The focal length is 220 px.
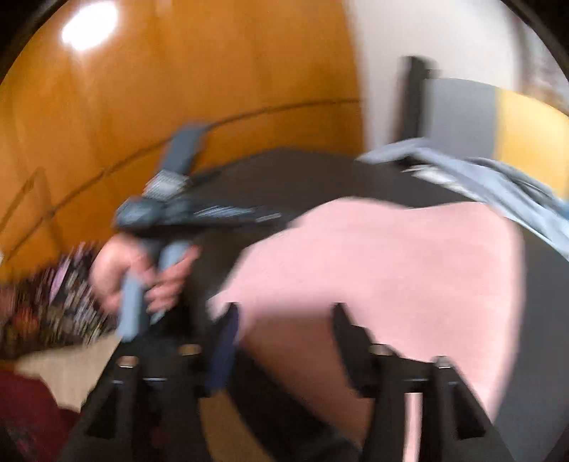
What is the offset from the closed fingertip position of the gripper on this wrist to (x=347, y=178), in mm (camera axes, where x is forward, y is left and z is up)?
(304, -134, 186)

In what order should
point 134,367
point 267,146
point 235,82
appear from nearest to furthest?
1. point 134,367
2. point 235,82
3. point 267,146

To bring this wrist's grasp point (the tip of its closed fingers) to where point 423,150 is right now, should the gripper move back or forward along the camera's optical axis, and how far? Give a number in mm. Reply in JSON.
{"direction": "forward", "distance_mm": 551}

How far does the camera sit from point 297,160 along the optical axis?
593 mm

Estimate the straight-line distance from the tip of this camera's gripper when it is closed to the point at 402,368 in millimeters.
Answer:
78

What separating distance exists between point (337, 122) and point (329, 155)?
75.6 cm

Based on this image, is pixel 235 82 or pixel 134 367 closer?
pixel 134 367

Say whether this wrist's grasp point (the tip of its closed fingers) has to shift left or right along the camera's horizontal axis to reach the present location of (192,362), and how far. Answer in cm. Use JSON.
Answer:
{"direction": "left", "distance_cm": 3.6}

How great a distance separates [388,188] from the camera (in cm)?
36.9

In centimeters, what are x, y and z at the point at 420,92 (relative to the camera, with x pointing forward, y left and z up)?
(69.7, -66.3, 76.1)

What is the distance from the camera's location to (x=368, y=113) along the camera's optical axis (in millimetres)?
1184

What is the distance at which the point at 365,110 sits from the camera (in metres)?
1.19

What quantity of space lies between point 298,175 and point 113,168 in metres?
0.73

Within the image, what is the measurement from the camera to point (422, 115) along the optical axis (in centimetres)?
74.3

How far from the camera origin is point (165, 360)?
2.69 inches

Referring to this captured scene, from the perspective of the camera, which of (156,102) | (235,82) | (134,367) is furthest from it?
(235,82)

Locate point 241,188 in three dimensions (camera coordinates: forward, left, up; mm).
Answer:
(503, 102, 145)

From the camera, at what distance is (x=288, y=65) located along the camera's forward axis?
785 mm

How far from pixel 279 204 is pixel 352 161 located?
0.27 meters

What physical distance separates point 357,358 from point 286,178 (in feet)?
1.53

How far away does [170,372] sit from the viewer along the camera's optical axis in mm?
62

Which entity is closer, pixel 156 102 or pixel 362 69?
pixel 156 102

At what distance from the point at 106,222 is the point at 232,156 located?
2.082ft

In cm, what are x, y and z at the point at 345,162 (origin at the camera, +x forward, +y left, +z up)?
(51.7, -15.8, 22.3)

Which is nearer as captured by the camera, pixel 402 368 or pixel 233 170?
pixel 402 368

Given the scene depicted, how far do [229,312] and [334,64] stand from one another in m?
1.40

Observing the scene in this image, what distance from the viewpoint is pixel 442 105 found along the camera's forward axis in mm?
607
